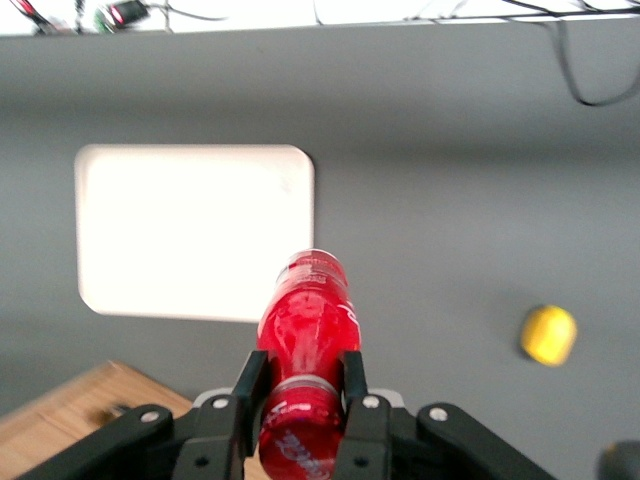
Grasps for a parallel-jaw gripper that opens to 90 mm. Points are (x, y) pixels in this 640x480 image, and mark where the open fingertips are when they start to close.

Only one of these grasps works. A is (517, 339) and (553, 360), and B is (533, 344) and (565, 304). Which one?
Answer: A

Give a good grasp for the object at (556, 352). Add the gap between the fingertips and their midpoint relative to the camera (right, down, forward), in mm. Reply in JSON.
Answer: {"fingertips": [[520, 319], [568, 346]], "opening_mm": 78, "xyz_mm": [319, 134, 555]}

